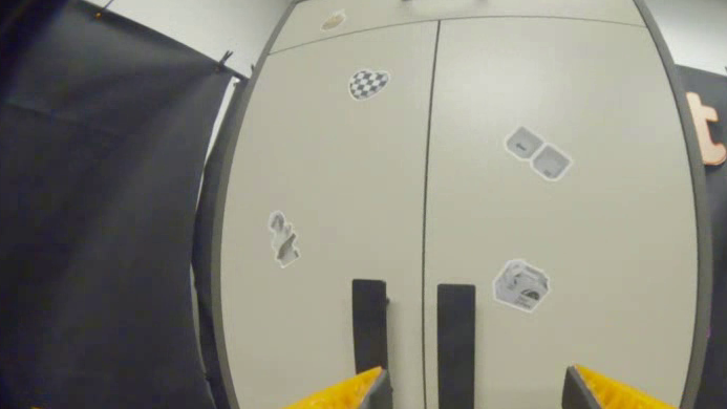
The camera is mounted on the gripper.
Which has the larger distance to the camera, pixel (232, 227) or pixel (390, 278)? Reply in plain English.
It would be pixel (232, 227).
Quick one: pixel (520, 298) or pixel (380, 170), which is farther out from the camera? Reply in plain English.
Pixel (380, 170) is deeper.
What's the camera depth reading for pixel (430, 302)? Round it. Reply in plain English.
Around 27cm.
depth from camera for pixel (423, 59)
Round it. Reply in plain English.
34cm from the camera.
How far from the camera would you say pixel (365, 135) is? Round it. Reply in plain English.
The depth is 34cm.
how far between pixel (365, 135) and pixel (232, 227)
Round it. Reply in plain English.
My estimate is 19cm.
Using depth, how far is pixel (423, 59) from pixel (430, 302)? Round it. Reply in plain English.
Just about 29cm.
